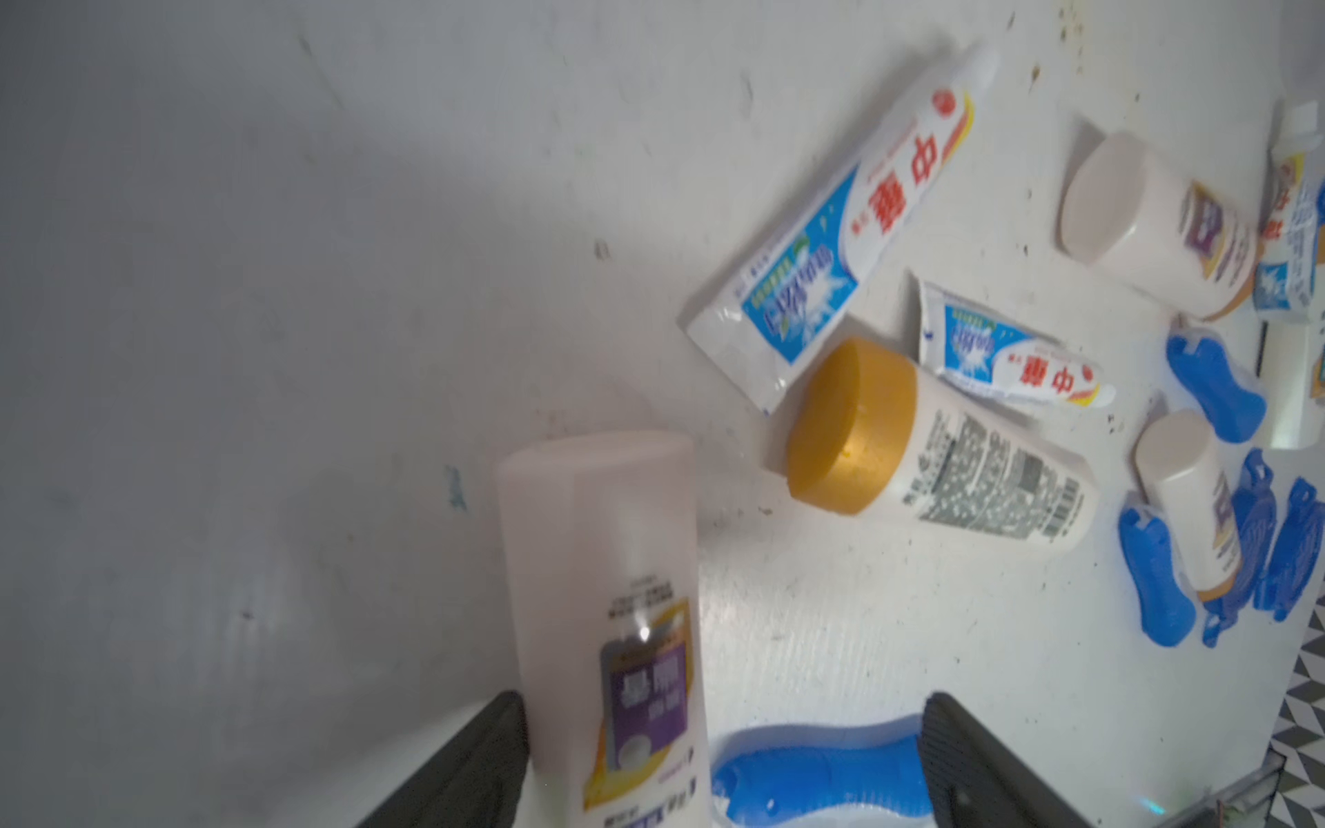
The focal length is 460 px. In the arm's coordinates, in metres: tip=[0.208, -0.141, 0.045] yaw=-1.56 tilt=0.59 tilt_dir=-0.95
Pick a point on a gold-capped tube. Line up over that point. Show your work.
Gold-capped tube: pixel (932, 457)
Spot straight below the gripper: (700, 703)
Error right in the picture ≈ 0.073 m
Error up in the picture ≈ 0.041 m
Picture right, in the arm's axes = (cos(yaw), sin(yaw)) = (cos(-1.56), sin(-1.56)) = (0.011, -1.000)
Picture up, in the arm's axes = (-sin(yaw), cos(yaw)) = (1.000, 0.011)
Move = error right × picture right + error up × picture up = 0.073 × (0.011, -1.000) + 0.041 × (1.000, 0.011) = (0.042, -0.073) m
New position = tip + move = (0.208, -0.141) + (0.042, -0.073) = (0.250, -0.214) m
Distance to move = √(0.042² + (-0.073)²) = 0.084 m
Lined up to begin with (within 0.02 m)? 0.084 ≥ 0.02, so no
